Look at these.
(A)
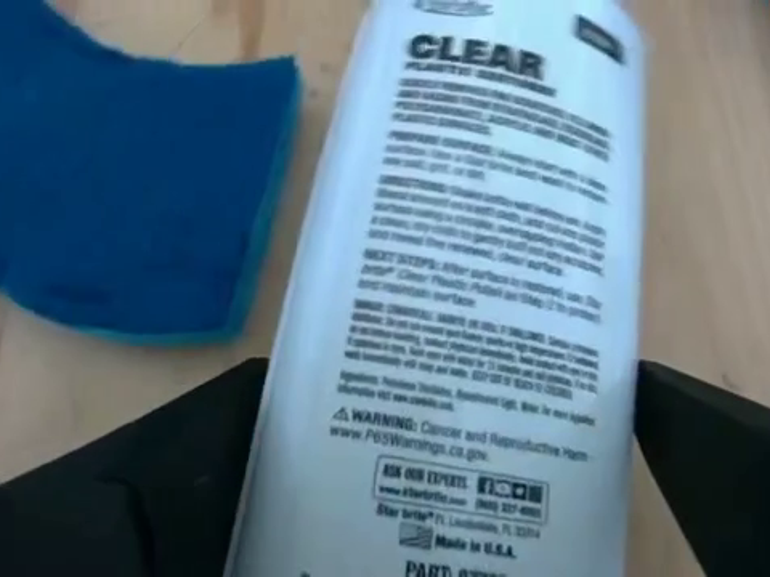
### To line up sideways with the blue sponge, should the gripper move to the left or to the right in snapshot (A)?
left

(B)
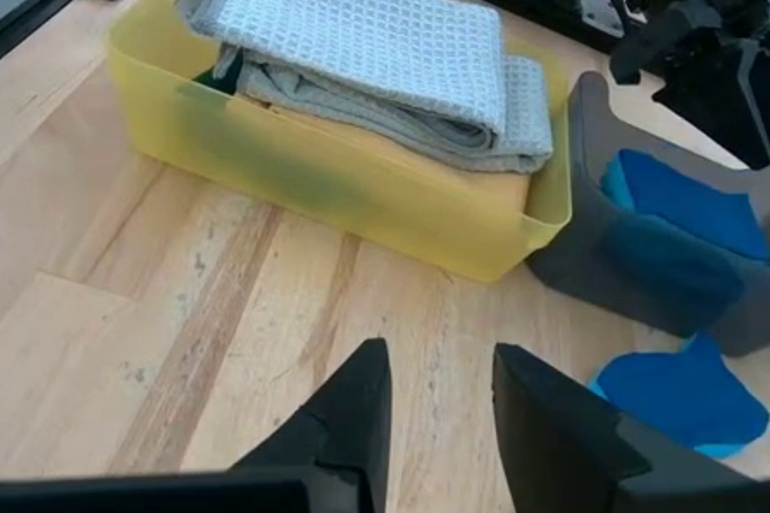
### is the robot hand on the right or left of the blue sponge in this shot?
left

